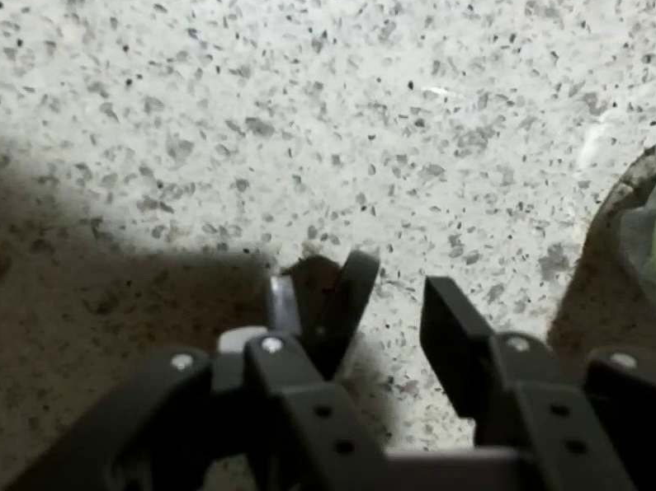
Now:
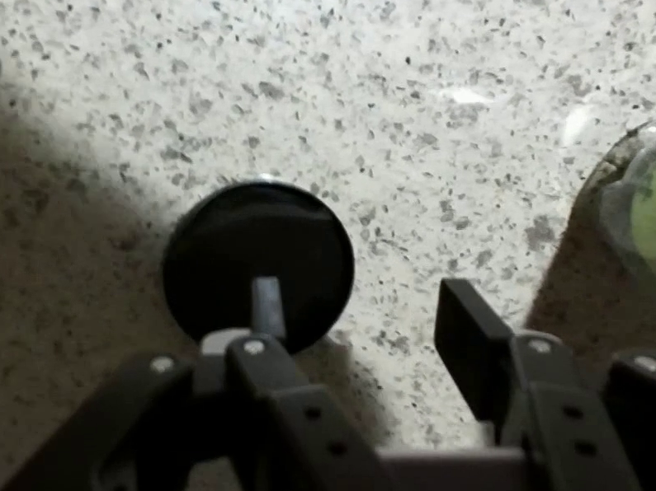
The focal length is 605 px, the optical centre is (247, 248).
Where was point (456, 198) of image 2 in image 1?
[466, 232]
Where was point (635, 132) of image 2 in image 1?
[653, 150]
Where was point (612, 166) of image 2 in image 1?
[629, 188]
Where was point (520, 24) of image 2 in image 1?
[532, 39]
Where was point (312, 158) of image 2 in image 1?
[308, 199]
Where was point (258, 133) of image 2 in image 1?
[247, 174]
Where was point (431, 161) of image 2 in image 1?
[439, 194]
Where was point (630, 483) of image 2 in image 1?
on the gripper
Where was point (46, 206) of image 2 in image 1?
[9, 271]
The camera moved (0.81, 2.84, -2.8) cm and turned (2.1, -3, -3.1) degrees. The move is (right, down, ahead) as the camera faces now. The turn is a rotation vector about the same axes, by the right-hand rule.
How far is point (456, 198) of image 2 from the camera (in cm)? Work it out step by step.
Match in image 1: (466, 232)
Lens distortion: small
Without the rotation = (466, 232) rotated by (-2.1, 3, 3.1) degrees = (503, 267)
Parallax in y = 267 - 198 = 69 px
Pixels from centre = 267 - 248 = 19 px
Depth = (focal length × move down - pixels from centre × move ahead) / parallax = (605 × 2.84 - 19 × (-2.8)) / 69 = (1718.2 - (-53.2)) / 69 = 1771.4 / 69 = 25.7 cm
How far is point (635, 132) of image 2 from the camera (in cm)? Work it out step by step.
Match in image 1: (653, 150)
Lens distortion: small
Without the rotation = (653, 150) rotated by (-2.1, 3, 3.1) degrees = (703, 193)
Parallax in x = 703 - 635 = 68 px
Pixels from centre = 703 - 247 = 456 px
Depth = (focal length × move right - pixels from centre × move ahead) / parallax = (605 × 0.81 - 456 × (-2.8)) / 68 = (490.05 - (-1276.8)) / 68 = 1766.85 / 68 = 26.0 cm
